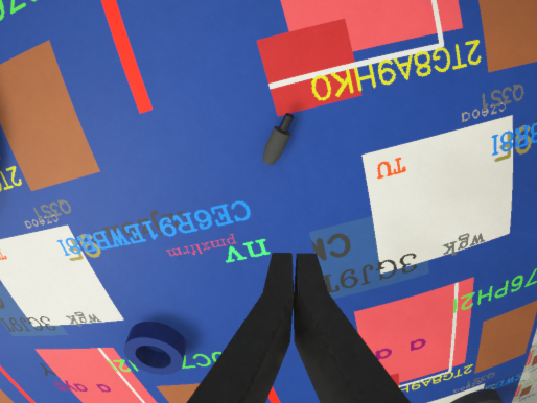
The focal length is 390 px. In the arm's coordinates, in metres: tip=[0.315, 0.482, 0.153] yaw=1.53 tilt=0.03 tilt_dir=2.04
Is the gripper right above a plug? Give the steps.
Plug: pixel (278, 140)
Going straight down, the gripper lands at: (281, 141)
Error right in the image ~ -0.001 m
Error up in the image ~ 0.001 m
Image right, in the arm's axes = (cos(yaw), sin(yaw)) = (cos(1.53), sin(1.53)) = (0.041, 0.999)
Image up, in the arm's axes = (-sin(yaw), cos(yaw)) = (-0.999, 0.041)
Move = error right * image right + error up * image up = -0.001 * (0.041, 0.999) + 0.001 * (-0.999, 0.041) = (-0.001, -0.001) m
Target = tip + move = (0.315, 0.482) + (-0.001, -0.001) = (0.314, 0.481) m
Length of the move = sqrt((-0.001)**2 + (-0.001)**2) = 0.001 m
Lined up (within 0.02 m)? 0.001 < 0.02, so yes
